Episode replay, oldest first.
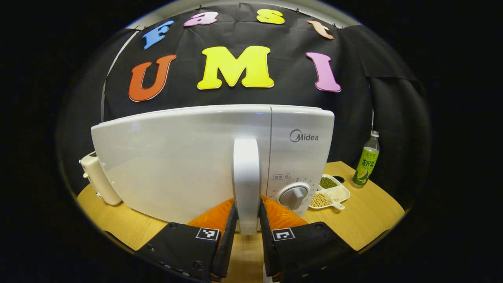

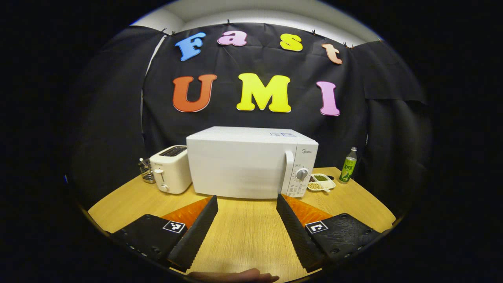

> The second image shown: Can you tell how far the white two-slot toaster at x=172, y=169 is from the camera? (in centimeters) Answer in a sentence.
I'd say 35.1 centimeters.
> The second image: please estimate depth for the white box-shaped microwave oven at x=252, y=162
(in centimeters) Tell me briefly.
Looks like 35.4 centimeters.
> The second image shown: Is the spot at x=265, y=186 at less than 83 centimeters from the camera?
yes
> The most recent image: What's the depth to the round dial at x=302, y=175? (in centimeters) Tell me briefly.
Estimated at 35.3 centimeters.
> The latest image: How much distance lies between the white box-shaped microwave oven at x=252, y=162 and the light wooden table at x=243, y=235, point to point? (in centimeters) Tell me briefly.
Estimated: 23.9 centimeters.
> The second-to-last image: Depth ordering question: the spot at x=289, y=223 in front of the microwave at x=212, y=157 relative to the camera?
yes
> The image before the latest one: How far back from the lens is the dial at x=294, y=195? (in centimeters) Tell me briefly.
12.6 centimeters from the camera.
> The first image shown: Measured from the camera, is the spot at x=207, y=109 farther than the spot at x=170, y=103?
no
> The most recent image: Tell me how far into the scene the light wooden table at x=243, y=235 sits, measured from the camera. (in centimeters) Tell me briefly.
Roughly 24.2 centimeters from the viewpoint.
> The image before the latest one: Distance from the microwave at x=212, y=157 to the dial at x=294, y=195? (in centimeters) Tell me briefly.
Estimated: 10.2 centimeters.
